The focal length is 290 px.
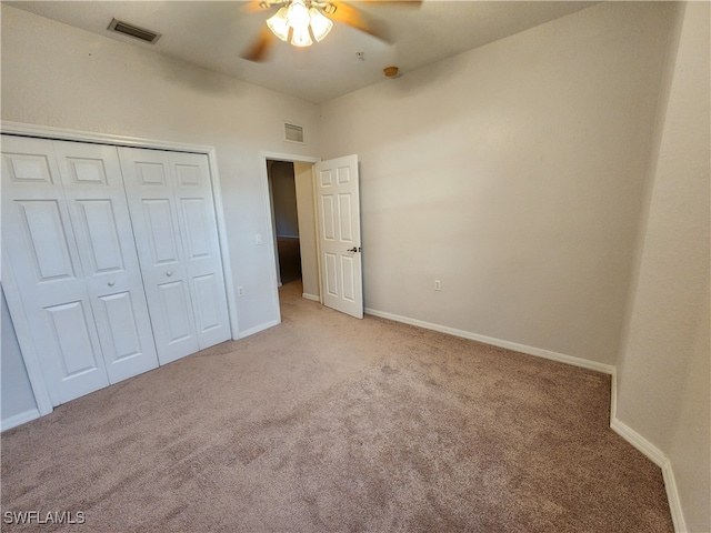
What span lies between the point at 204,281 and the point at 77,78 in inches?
70.1

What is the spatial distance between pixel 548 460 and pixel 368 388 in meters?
1.17

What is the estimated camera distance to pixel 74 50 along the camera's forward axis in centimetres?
202

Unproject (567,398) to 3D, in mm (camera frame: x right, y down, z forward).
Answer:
(1497, 931, 2025)

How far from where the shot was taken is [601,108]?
205 centimetres

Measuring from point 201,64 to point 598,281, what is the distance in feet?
12.6

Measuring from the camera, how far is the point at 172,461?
163cm

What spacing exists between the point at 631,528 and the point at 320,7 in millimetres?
3084

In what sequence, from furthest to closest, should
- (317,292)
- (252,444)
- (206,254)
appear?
(317,292) > (206,254) > (252,444)

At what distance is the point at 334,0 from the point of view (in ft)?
5.94

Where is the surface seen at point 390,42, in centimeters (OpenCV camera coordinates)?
(28, -182, 233)

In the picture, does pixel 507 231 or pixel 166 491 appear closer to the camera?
pixel 166 491

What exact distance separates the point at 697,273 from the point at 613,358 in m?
1.26

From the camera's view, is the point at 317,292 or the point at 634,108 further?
the point at 317,292

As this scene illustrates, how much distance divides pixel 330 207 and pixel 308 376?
213cm

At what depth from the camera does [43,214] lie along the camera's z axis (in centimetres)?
199

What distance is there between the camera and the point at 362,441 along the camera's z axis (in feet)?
5.66

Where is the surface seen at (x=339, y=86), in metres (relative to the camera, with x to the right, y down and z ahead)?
(-0.18, -1.98, 3.14)

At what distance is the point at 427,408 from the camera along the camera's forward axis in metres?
1.99

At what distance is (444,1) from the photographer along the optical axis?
6.15 ft

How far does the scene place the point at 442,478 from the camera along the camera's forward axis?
148cm

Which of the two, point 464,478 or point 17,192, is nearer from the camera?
point 464,478

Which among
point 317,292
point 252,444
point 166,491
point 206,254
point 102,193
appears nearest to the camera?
point 166,491
